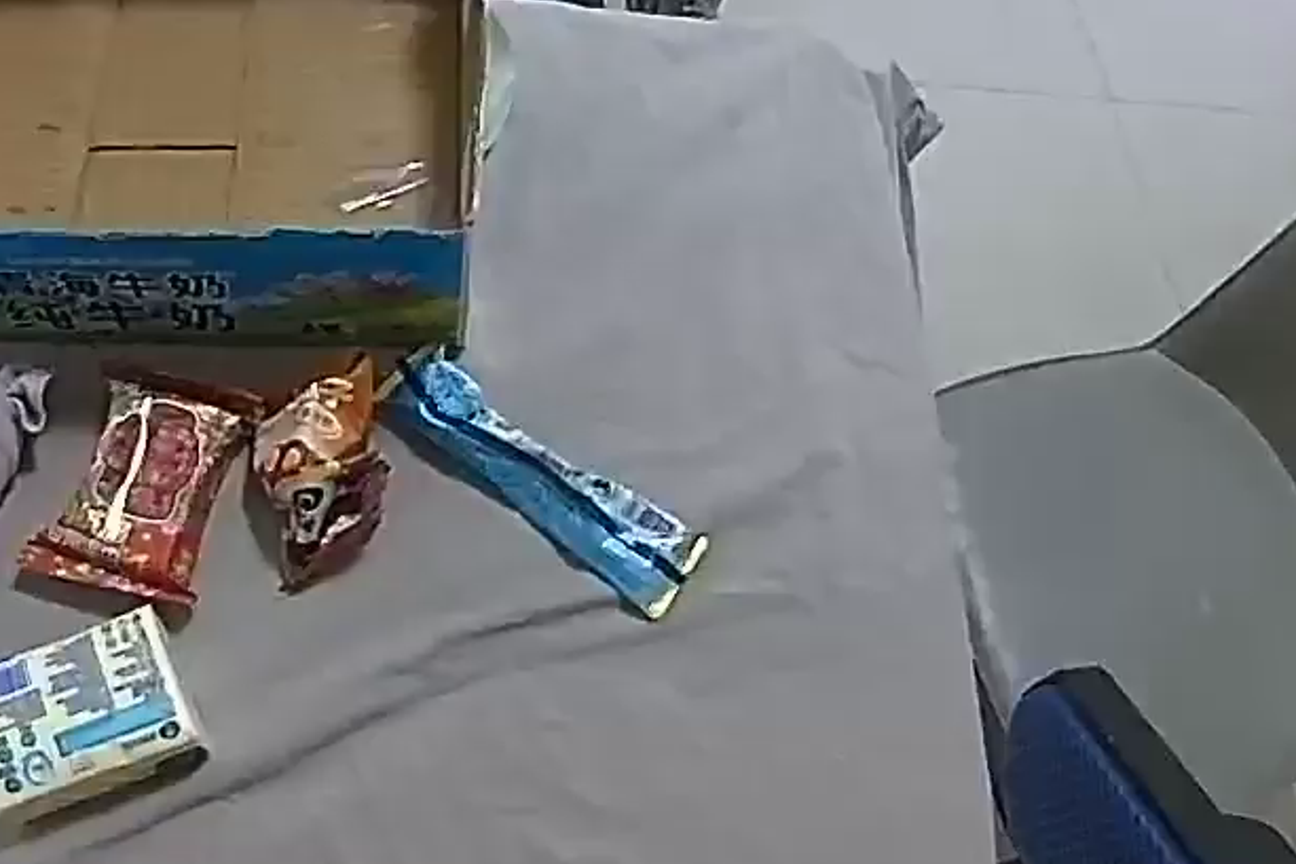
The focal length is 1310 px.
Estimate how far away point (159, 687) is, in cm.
43.3
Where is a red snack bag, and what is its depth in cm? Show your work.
Position in the image: (138, 491)
Edge pixels: (101, 595), (177, 389)
Size in the image = sqrt((177 - 101)^2 + (595 - 389)^2) = 220 px
True size ≈ 8.7 cm
Depth = focal length * true size / size in the image = 1310 * 8.7 / 220 = 51.8 cm
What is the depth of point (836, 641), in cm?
47.6
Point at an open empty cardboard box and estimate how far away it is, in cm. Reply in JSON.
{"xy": [132, 94], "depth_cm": 59.3}
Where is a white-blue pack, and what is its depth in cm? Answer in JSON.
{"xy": [79, 725], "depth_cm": 42.3}
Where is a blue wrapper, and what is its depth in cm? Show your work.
Position in the image: (548, 484)
Edge pixels: (399, 383), (684, 588)
Size in the image = sqrt((684 - 399)^2 + (588 - 383)^2) = 351 px
True size ≈ 13.7 cm
Depth = focal length * true size / size in the image = 1310 * 13.7 / 351 = 51.1 cm
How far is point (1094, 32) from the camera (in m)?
1.521
